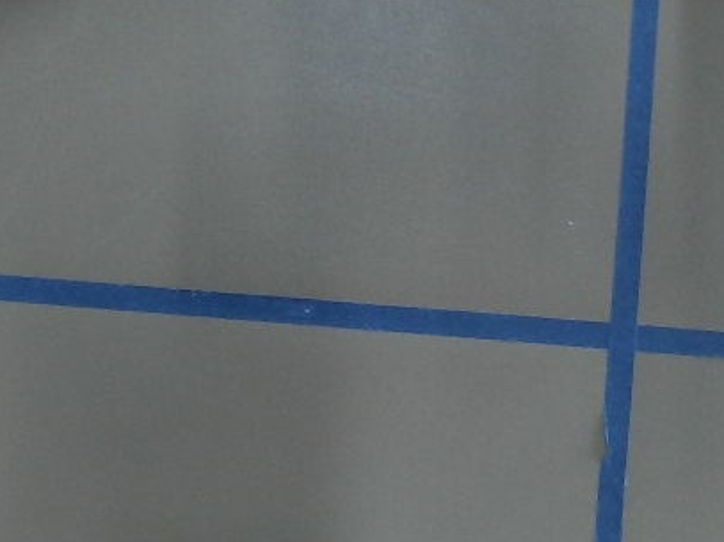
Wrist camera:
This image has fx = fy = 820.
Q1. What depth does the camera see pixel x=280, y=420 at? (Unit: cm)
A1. 30.4

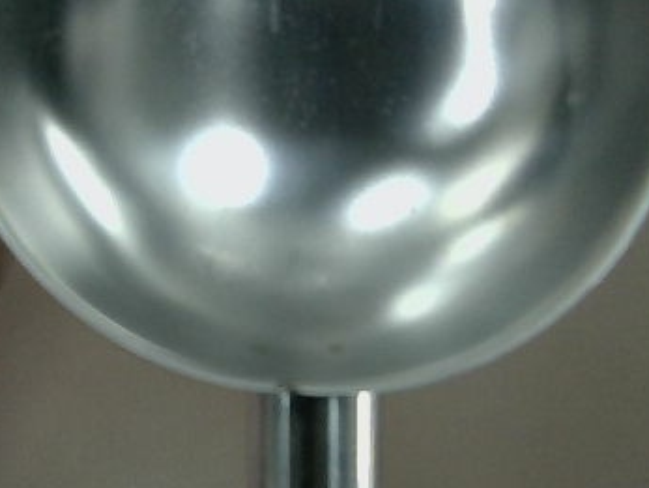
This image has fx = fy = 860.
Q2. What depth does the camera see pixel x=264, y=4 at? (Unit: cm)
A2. 12.3

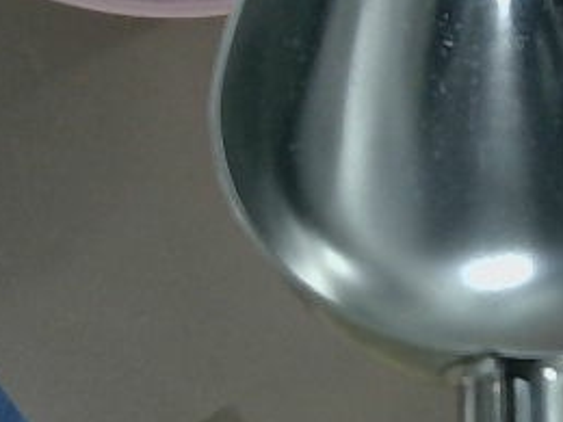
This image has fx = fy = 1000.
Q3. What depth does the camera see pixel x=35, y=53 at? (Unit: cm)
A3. 36.3

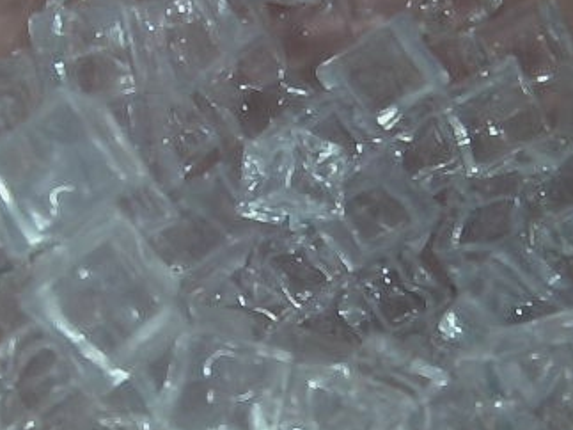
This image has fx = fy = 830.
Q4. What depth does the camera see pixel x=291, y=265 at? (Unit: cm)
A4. 19.7

